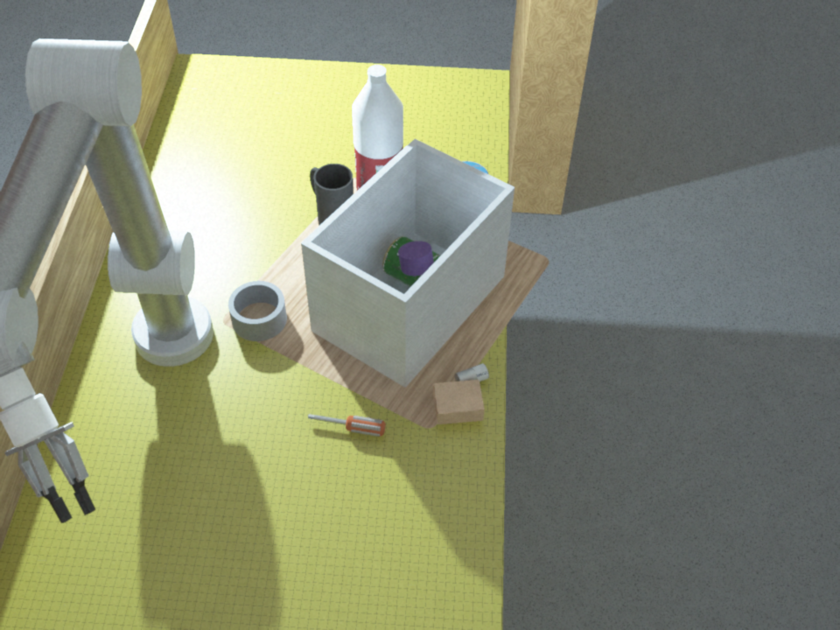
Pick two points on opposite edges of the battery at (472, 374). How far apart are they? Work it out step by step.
True size ≈ 5.4 cm
Opposite edges: (456, 381), (486, 370)
Size in pixels = sqrt((486 - 456)^2 + (381 - 370)^2) = 32 px
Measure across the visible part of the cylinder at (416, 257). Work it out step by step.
True size ≈ 5.4 cm
Opposite edges: (400, 261), (432, 255)
Size in pixels = sqrt((432 - 400)^2 + (261 - 255)^2) = 33 px
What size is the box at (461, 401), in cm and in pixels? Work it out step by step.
True size ≈ 7.8 cm
Opposite edges: (434, 404), (482, 399)
Size in pixels = sqrt((482 - 434)^2 + (404 - 399)^2) = 48 px
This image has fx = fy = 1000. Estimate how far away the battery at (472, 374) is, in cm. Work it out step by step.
Distance from the camera = focal length * true size / size in pixels = 1000 * 5.4 / 32 = 168.8 cm
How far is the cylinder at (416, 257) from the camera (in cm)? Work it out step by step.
Distance from the camera = focal length * true size / size in pixels = 1000 * 5.4 / 33 = 163.6 cm
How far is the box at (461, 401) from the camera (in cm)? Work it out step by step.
Distance from the camera = focal length * true size / size in pixels = 1000 * 7.8 / 48 = 162.5 cm
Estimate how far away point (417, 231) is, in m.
1.851
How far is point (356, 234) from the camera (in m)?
1.666
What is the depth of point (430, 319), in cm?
159.6
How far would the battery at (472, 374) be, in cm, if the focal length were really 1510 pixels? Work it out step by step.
Distance from the camera = focal length * true size / size in pixels = 1510 * 5.4 / 32 = 254.8 cm
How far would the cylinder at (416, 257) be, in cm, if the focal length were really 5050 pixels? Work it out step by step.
Distance from the camera = focal length * true size / size in pixels = 5050 * 5.4 / 33 = 826.4 cm
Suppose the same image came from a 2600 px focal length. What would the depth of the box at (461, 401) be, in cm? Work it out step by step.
Distance from the camera = focal length * true size / size in pixels = 2600 * 7.8 / 48 = 422.5 cm
